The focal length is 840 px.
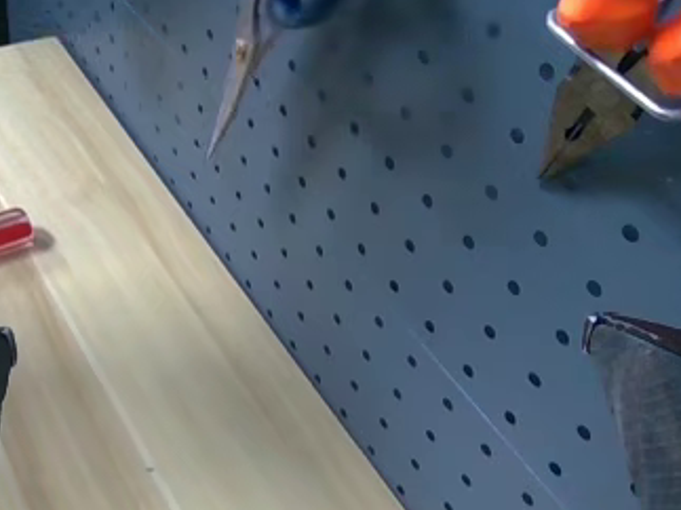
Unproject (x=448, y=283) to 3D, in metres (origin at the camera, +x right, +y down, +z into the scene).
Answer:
(0.040, 0.011, 0.326)

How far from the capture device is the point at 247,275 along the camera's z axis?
470 millimetres

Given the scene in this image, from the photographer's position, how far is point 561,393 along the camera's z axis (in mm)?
293

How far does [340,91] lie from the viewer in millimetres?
343

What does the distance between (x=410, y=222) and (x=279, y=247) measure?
114 mm

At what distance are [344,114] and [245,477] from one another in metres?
0.18

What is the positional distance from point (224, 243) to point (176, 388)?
0.327ft

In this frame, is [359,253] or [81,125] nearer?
[359,253]

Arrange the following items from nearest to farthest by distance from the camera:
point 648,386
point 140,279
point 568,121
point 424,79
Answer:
point 648,386 < point 568,121 < point 424,79 < point 140,279

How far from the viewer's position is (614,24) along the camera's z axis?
0.19m

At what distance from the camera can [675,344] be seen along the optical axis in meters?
0.09

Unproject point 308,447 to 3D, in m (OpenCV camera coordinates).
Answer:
(-0.016, 0.097, 0.416)

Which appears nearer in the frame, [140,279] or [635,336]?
[635,336]

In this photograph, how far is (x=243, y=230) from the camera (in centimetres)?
45.9

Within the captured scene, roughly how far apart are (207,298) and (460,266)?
0.653ft

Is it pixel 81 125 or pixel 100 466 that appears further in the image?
pixel 81 125

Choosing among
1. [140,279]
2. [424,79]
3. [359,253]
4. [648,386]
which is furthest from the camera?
[140,279]

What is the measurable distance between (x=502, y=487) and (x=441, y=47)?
6.77 inches

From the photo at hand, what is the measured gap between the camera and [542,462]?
12.31 inches

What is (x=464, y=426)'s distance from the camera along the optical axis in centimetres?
34.4

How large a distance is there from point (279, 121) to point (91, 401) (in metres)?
0.17

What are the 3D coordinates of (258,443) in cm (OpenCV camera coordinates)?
(-4.1, 9.5, 41.2)

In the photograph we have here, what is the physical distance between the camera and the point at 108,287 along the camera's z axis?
463 mm
